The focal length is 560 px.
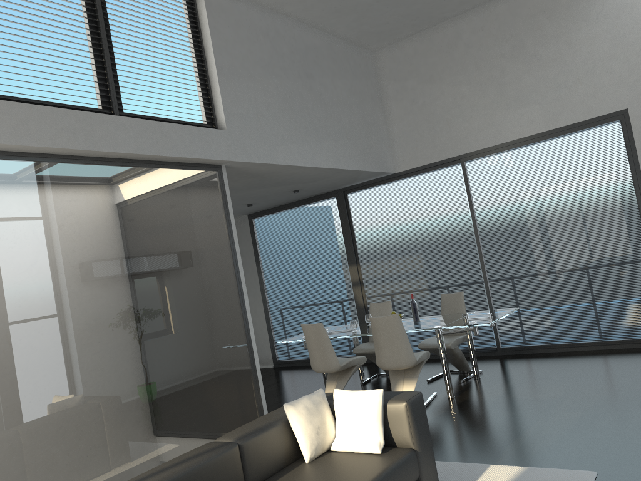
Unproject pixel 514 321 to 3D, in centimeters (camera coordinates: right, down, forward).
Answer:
(250, 104, 715)

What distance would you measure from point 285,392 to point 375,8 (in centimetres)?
500

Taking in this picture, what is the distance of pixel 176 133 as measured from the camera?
190 inches

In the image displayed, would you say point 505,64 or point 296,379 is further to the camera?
point 296,379

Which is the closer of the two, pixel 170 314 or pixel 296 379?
pixel 170 314

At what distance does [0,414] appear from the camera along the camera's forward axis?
348 centimetres

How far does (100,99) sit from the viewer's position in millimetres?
4397

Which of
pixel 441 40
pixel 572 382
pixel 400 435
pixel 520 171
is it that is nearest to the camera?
pixel 400 435

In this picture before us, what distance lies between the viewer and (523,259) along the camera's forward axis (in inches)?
277

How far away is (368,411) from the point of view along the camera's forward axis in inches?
133

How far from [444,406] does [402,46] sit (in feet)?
16.4

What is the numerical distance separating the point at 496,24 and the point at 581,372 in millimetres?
4342

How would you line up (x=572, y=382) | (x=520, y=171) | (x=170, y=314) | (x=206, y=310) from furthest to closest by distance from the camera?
(x=520, y=171)
(x=572, y=382)
(x=206, y=310)
(x=170, y=314)

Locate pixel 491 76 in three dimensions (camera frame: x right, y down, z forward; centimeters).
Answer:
(220, -210, 713)

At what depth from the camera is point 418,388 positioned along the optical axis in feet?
20.7

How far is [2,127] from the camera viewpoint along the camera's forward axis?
364cm

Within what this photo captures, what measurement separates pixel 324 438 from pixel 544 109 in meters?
5.14

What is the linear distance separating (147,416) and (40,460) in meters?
0.84

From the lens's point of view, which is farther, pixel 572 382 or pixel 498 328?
pixel 498 328

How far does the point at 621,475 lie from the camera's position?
3.31 metres

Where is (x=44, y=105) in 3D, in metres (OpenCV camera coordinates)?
(-2.02, -0.99, 4.06)

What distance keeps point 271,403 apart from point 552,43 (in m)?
5.56

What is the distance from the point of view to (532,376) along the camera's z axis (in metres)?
5.93
